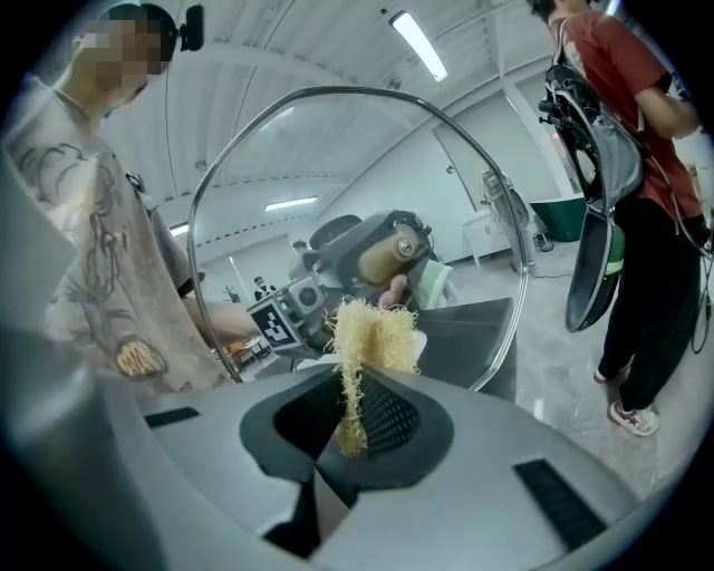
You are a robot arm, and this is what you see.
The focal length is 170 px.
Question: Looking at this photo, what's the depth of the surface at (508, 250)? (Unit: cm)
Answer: 226.5 cm from the camera.

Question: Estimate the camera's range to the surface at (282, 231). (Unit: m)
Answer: Close to 4.518 m.

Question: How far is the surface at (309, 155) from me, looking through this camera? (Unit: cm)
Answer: Maybe 239.6 cm.

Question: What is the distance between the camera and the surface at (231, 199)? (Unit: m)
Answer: The surface at (231, 199) sits about 2.143 m away.

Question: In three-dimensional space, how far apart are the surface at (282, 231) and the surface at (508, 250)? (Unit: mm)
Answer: My estimate is 5278 mm.

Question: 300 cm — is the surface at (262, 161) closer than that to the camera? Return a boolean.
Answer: True

